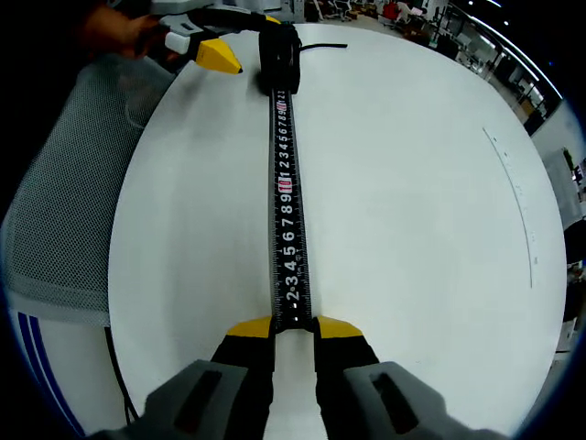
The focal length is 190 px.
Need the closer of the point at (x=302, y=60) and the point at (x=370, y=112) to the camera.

the point at (x=370, y=112)

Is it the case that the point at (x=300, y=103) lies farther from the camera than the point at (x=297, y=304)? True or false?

true

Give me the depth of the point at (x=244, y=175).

6.2 inches

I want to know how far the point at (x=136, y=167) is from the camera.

6.7 inches

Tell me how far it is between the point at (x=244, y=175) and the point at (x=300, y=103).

4.4 inches

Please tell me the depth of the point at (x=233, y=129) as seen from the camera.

6.9 inches

